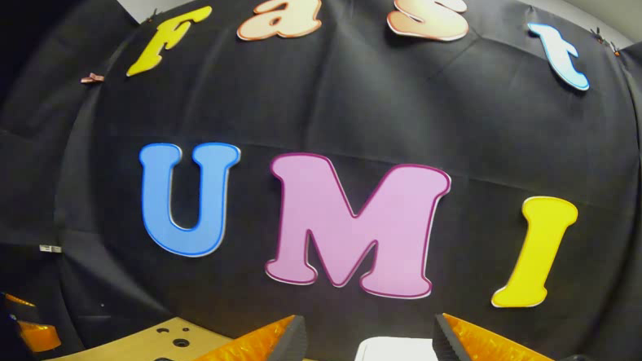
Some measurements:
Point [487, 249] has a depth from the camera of 43 centimeters.
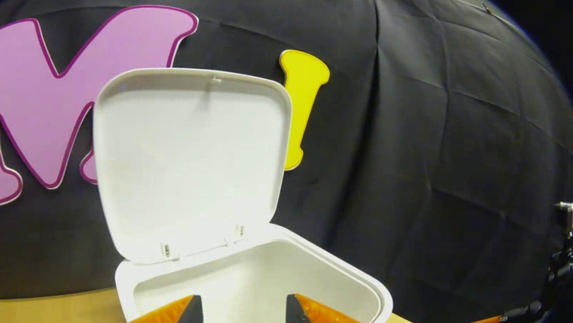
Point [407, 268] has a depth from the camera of 61 centimeters.
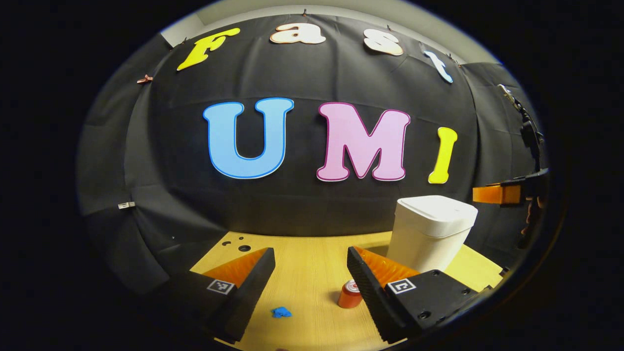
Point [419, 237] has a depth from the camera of 27 centimeters.
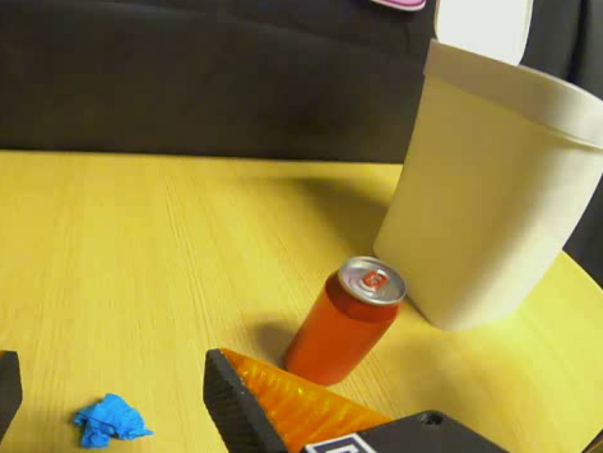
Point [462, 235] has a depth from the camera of 40 centimeters.
